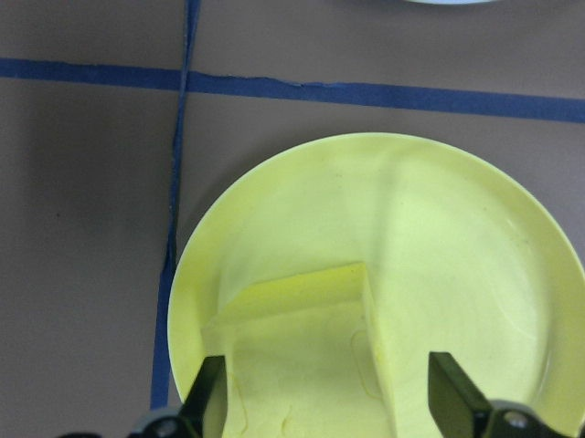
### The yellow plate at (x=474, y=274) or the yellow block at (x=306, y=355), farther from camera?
The yellow plate

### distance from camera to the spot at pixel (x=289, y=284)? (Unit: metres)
Roughly 0.196 m

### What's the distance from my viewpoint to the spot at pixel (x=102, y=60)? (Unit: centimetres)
Roughly 22.1 cm

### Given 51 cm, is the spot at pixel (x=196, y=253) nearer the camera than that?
Yes

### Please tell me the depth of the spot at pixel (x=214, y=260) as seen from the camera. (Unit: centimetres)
Roughly 20.9 cm

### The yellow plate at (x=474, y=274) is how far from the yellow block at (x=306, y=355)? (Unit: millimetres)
Roughly 91 mm

